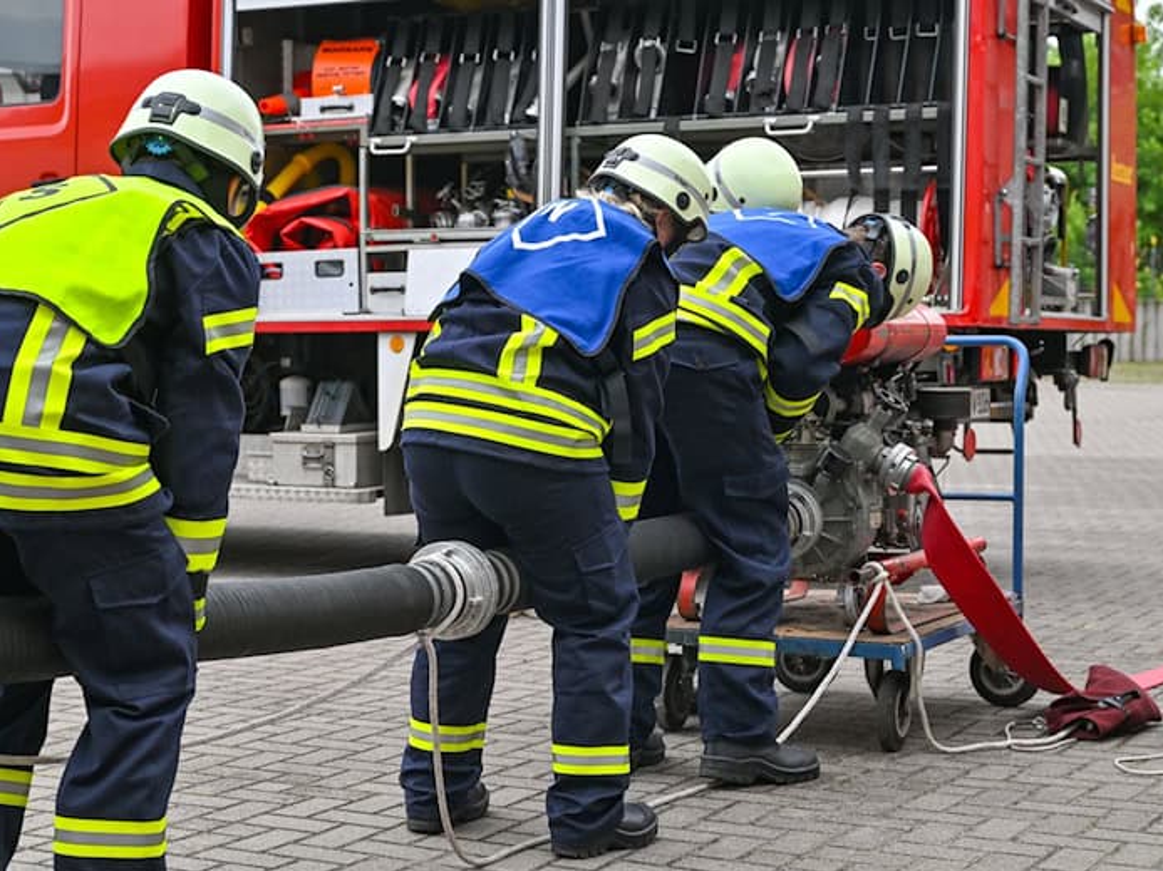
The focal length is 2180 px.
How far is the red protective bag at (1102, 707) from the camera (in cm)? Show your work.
Edge pixels: (1042, 712), (1161, 712)
Actual size ≈ 37.9 cm
Size in the image = 1161 − 1042 = 119 px
Distance from the camera = focal length × actual size / size in the image = 2180 × 37.9 / 119 = 694.3 cm
